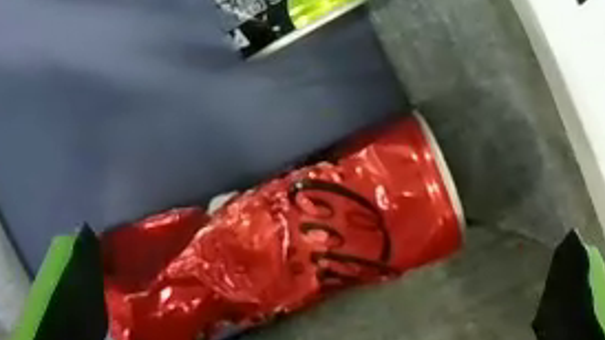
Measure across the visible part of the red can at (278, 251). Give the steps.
Physical size ≈ 4.3 cm
Endpoints: (254, 189), (301, 310)
Apparent size = √((301 - 254)² + (310 - 189)²) = 130 px
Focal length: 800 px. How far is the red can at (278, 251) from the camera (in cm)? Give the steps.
Distance from the camera = focal length · physical size / apparent size = 800 · 4.3 / 130 = 26.5 cm
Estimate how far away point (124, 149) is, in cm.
29.0
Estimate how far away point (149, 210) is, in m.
0.291
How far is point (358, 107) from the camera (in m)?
0.288
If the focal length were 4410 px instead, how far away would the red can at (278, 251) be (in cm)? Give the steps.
Distance from the camera = focal length · physical size / apparent size = 4410 · 4.3 / 130 = 145.9 cm
